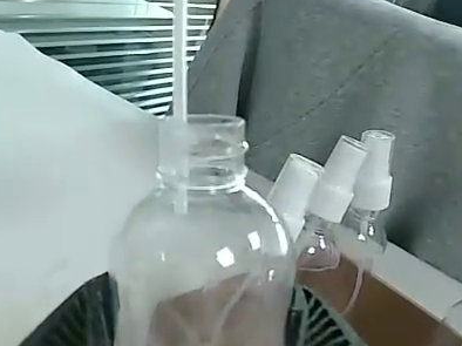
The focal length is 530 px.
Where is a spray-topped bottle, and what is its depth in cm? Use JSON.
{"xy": [316, 246], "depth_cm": 28.6}
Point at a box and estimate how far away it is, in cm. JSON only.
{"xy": [396, 328], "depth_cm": 33.7}
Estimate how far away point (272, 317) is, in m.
0.13
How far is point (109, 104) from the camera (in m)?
0.64
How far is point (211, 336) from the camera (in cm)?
12.7
